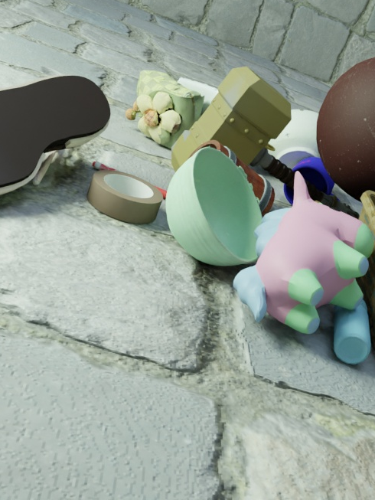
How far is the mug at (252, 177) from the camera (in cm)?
96.8
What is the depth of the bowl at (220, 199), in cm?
86.0
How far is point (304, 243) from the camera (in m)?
0.757
